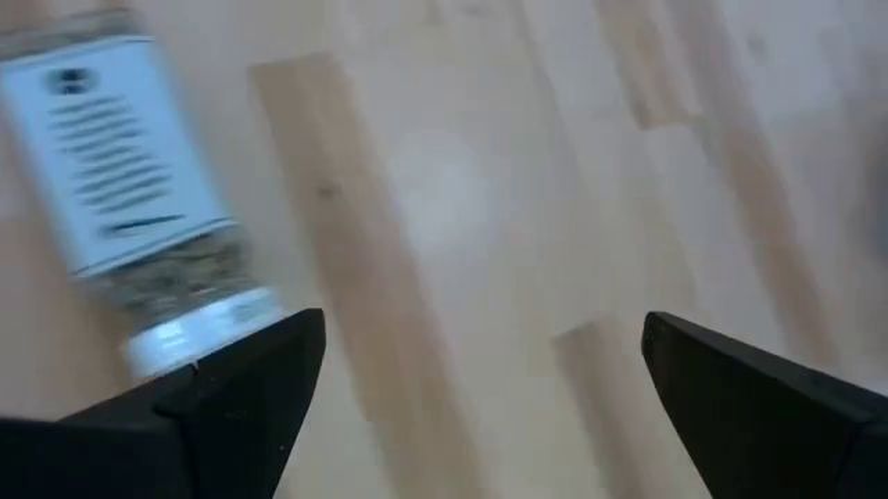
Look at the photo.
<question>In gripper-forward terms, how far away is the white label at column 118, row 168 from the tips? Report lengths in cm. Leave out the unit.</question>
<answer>3.3</answer>
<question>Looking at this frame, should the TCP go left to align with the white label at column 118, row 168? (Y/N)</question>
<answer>Y</answer>
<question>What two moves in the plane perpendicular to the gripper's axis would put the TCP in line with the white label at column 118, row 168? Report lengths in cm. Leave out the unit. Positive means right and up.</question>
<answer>-10.4, 3.3</answer>
